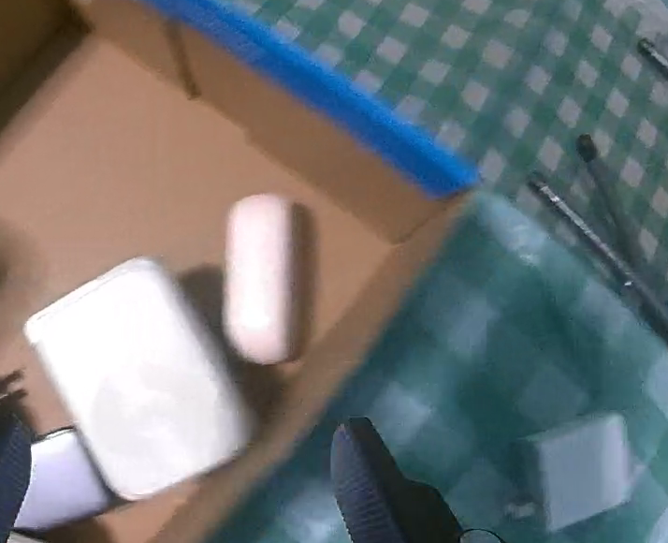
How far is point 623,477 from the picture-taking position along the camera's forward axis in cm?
25.9

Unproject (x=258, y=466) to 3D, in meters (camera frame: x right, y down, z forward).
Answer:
(-0.021, 0.058, 0.164)

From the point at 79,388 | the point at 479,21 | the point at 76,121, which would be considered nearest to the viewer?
the point at 79,388

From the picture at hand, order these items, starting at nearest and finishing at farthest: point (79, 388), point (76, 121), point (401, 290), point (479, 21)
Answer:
point (401, 290), point (79, 388), point (76, 121), point (479, 21)

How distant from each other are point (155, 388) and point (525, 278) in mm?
192

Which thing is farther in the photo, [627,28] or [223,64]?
[627,28]

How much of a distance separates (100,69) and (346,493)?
26.0 centimetres

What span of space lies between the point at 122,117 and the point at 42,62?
0.201 ft

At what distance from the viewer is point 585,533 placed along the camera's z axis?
0.916 ft

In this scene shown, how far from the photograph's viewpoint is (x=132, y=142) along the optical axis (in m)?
0.274

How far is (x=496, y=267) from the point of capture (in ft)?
0.952

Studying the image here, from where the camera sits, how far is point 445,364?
0.922 feet

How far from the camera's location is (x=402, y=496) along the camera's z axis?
0.304 feet

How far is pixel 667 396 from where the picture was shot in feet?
0.966

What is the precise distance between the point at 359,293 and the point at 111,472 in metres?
0.140

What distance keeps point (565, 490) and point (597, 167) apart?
0.390m

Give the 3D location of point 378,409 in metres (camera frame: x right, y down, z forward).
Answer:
(0.023, 0.065, 0.274)

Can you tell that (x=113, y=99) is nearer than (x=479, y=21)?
Yes

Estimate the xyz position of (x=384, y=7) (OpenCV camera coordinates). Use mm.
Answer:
(79, -331, 685)

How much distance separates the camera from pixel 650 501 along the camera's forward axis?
286 millimetres

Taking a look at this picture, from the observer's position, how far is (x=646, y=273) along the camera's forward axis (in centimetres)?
67.5

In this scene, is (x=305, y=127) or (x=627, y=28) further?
(x=627, y=28)

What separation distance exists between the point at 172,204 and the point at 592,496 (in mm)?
258
